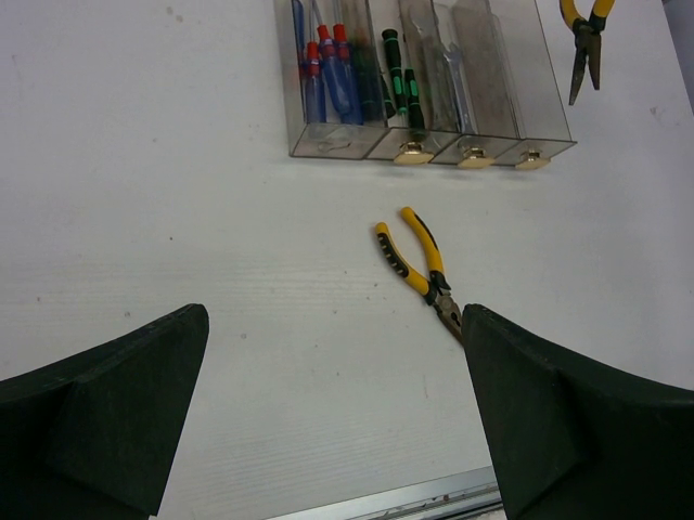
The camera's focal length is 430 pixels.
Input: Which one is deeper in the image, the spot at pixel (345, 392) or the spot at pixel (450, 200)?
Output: the spot at pixel (450, 200)
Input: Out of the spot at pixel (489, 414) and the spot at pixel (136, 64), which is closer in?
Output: the spot at pixel (489, 414)
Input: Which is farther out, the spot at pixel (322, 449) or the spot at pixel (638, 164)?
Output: the spot at pixel (638, 164)
